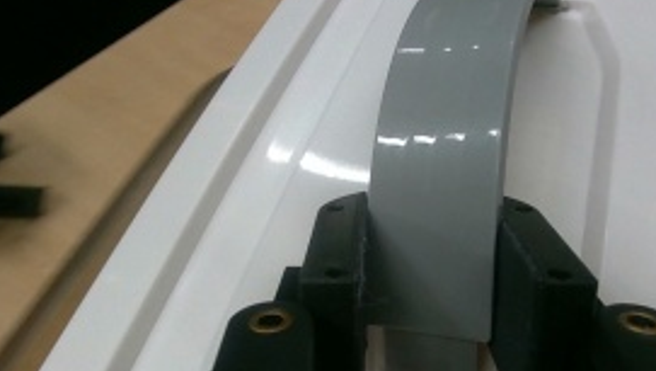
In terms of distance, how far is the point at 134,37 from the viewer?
559mm

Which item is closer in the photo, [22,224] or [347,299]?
[347,299]

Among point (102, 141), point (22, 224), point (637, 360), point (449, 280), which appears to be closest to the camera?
point (637, 360)

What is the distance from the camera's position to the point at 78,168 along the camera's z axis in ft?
1.44

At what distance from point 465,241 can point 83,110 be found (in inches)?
18.57

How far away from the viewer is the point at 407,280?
104 mm

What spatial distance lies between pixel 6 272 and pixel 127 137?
0.14m

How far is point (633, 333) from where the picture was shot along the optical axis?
6.5cm

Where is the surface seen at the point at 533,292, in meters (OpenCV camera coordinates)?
(0.030, 0.015, 0.073)

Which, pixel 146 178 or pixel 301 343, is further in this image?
pixel 146 178

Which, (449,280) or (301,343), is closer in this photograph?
(301,343)

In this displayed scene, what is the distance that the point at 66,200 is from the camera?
41.7cm

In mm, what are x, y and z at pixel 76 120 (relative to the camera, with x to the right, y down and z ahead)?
(-220, -57, 484)

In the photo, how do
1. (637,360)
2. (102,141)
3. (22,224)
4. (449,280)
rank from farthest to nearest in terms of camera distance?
(102,141), (22,224), (449,280), (637,360)

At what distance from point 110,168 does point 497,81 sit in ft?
1.26

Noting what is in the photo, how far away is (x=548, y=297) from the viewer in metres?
0.07

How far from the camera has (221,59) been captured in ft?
1.64

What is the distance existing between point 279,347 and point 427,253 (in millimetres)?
44

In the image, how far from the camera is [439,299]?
0.10m

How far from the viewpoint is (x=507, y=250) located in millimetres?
88

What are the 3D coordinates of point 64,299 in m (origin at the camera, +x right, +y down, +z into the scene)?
(-0.169, 0.074, 0.349)

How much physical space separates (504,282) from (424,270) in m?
0.02

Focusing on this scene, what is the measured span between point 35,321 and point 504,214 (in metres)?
0.34
